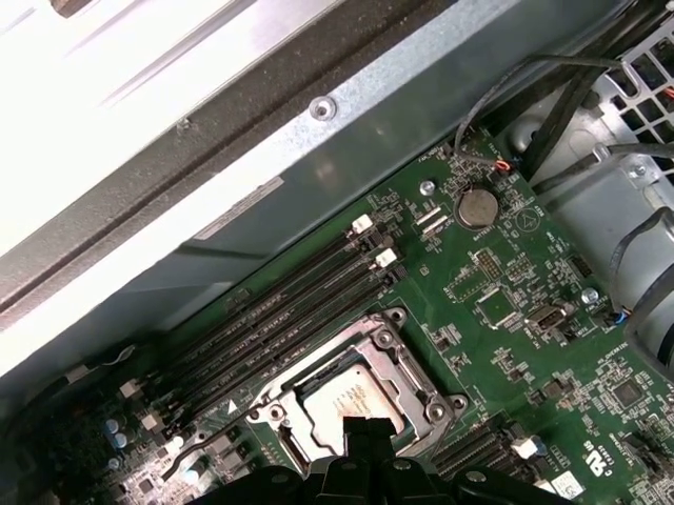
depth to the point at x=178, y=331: 23 centimeters
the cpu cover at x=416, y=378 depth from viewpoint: 21 centimeters
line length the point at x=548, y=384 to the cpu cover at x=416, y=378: 7 centimeters
